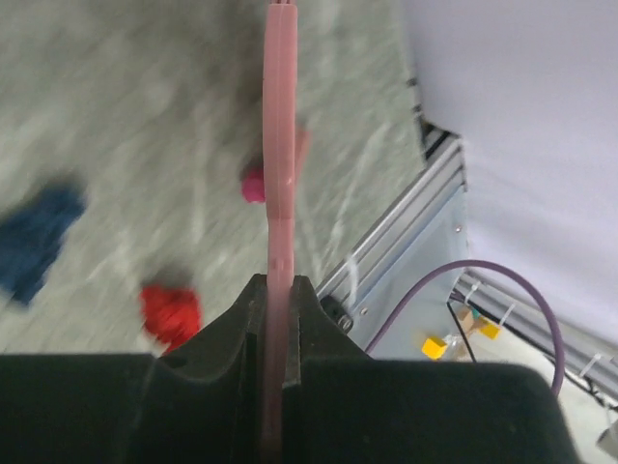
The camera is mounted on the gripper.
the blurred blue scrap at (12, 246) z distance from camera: 0.169 metres
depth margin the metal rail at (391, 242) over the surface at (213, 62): 0.213 metres
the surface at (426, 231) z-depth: 0.453 metres
